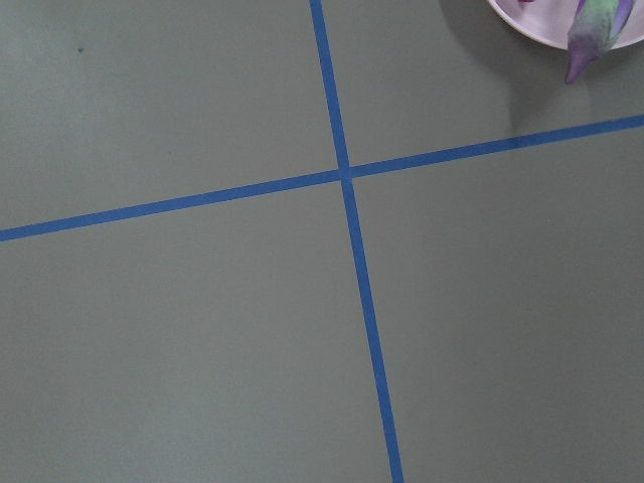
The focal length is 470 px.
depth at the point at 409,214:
0.422 metres
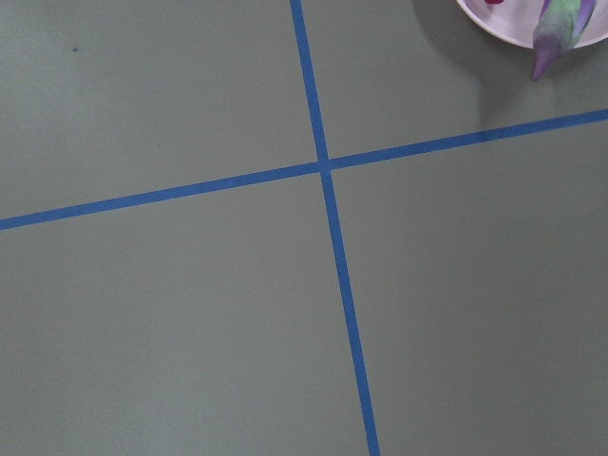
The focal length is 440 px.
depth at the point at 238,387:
0.434 metres
